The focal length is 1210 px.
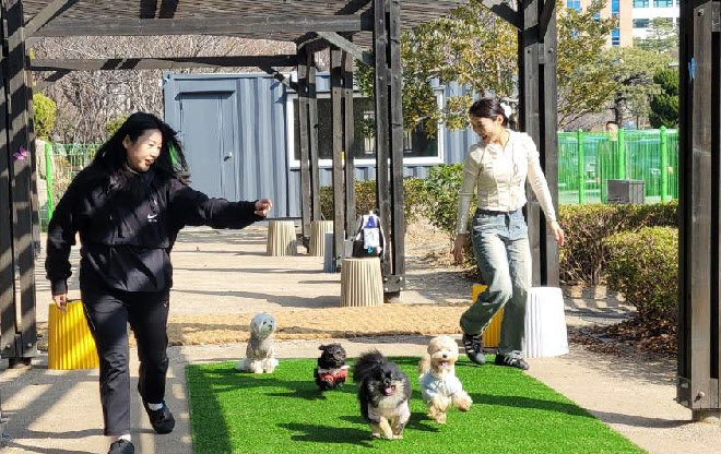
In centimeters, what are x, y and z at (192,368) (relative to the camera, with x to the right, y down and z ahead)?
(-126, 106, 909)

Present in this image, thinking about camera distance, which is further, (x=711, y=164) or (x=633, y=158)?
(x=633, y=158)

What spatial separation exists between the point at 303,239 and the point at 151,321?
14.8m

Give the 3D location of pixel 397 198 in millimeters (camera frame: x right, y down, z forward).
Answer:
(400, -317, 13227)

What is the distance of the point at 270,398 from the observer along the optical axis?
306 inches

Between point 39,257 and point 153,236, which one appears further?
point 39,257

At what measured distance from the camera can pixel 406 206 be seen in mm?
23594

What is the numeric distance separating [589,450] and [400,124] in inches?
292

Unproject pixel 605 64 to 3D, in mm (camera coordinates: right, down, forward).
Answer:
(6107, -4040, 30109)

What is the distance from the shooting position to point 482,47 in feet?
72.6

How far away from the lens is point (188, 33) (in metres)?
12.6

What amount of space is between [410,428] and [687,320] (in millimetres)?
1665

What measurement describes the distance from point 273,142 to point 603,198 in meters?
7.87

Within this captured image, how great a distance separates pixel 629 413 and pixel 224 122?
72.9 ft

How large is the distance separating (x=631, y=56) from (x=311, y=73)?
145 feet

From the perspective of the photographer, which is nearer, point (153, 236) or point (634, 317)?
point (153, 236)

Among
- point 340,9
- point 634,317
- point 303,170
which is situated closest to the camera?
point 634,317

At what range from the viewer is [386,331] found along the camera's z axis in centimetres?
1067

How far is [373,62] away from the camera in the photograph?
13.4 metres

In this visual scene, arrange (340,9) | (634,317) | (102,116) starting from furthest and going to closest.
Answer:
(102,116)
(340,9)
(634,317)

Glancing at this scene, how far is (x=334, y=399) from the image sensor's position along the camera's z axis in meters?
7.68

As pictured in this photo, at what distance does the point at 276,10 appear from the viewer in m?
16.6

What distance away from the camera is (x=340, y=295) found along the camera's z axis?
13.9 meters
